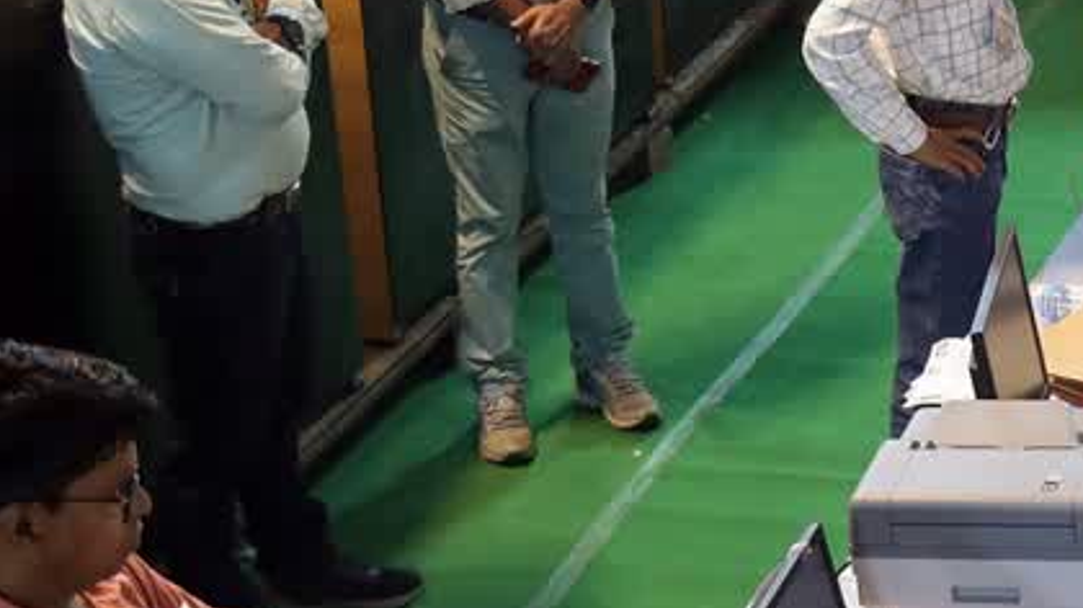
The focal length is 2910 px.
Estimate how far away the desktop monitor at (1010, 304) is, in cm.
404.7
